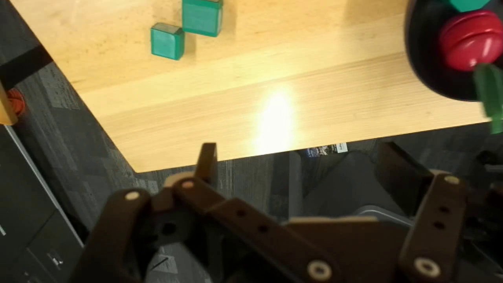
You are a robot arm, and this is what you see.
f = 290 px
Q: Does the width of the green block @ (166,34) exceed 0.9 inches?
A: yep
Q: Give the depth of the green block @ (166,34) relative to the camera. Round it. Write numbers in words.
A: thirteen inches
